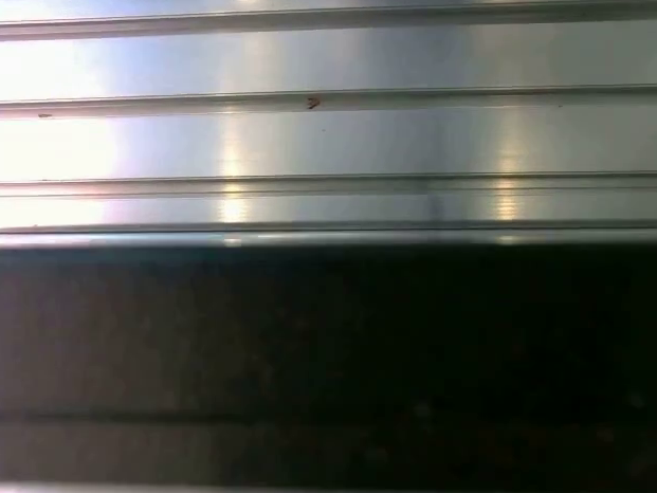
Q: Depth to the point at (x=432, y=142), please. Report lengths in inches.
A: about 7.8 inches
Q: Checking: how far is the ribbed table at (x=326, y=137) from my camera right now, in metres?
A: about 0.201 metres
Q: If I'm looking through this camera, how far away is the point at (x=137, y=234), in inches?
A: about 8.1 inches
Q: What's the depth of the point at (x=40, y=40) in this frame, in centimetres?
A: about 20.6 centimetres
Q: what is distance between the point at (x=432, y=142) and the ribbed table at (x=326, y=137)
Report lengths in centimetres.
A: about 5.0 centimetres
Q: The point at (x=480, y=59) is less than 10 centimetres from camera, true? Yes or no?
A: no
